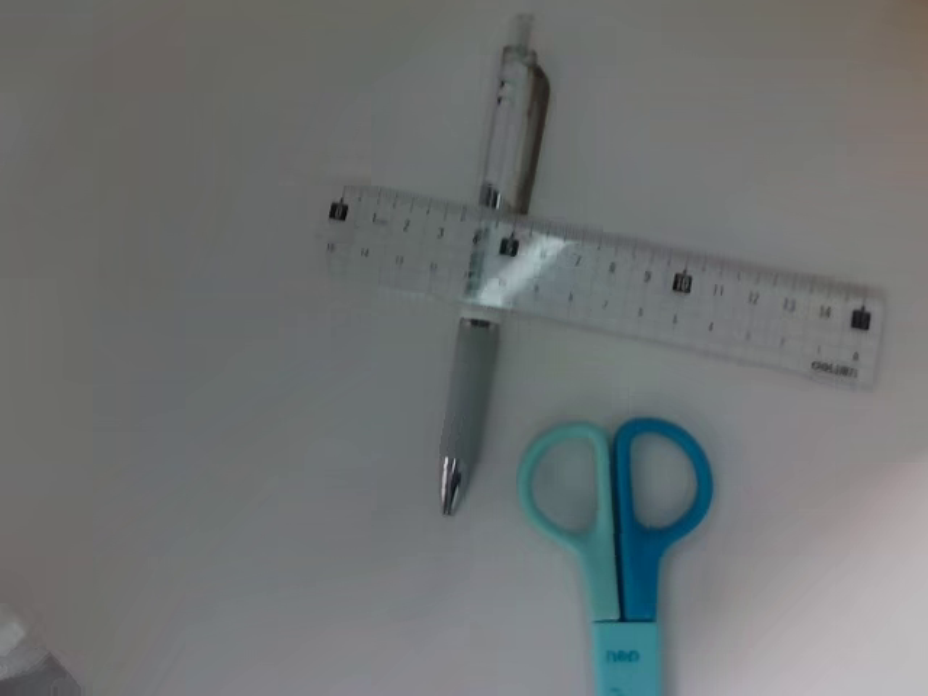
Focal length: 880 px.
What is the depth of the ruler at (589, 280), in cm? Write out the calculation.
True size: about 16.3 cm
Opposite edges: (322, 224), (879, 341)
Size in pixels = sqrt((879 - 322)^2 + (341 - 224)^2) = 569 px
Depth = focal length * true size / size in pixels = 880 * 16.3 / 569 = 25.2 cm
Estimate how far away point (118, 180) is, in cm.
27.5
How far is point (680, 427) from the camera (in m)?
0.25
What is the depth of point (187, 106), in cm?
27.5
